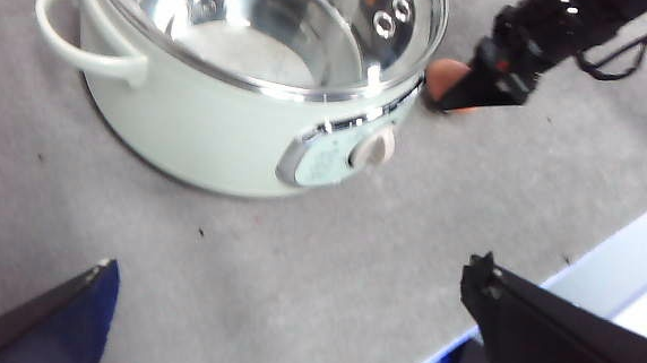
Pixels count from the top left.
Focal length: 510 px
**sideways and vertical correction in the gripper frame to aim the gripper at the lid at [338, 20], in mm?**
39 to the right / 38 up

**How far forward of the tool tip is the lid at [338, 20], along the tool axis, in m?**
0.351

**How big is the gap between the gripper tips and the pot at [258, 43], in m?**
0.366

